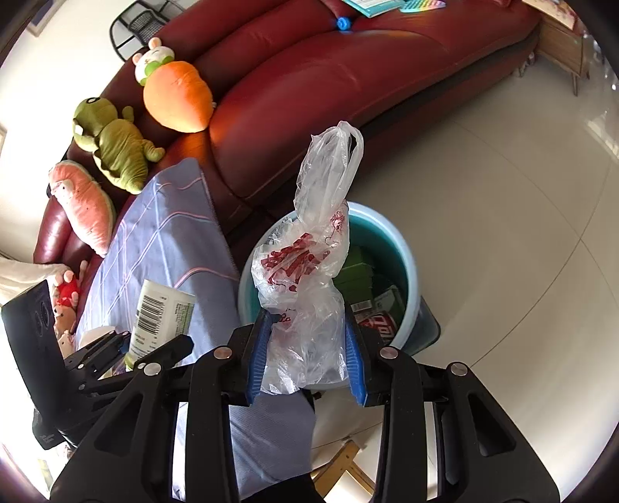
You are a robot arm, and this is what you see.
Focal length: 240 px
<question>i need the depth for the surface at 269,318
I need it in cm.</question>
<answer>approx. 10.5 centimetres</answer>
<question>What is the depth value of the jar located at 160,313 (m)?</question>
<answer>approx. 0.158 metres</answer>
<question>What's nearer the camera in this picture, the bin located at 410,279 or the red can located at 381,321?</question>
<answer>the bin</answer>
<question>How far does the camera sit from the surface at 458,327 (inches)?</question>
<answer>approx. 20.4 inches</answer>
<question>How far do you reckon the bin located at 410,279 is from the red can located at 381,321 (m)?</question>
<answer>approx. 0.152 metres</answer>
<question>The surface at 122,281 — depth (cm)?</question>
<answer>approx. 42.8 centimetres</answer>
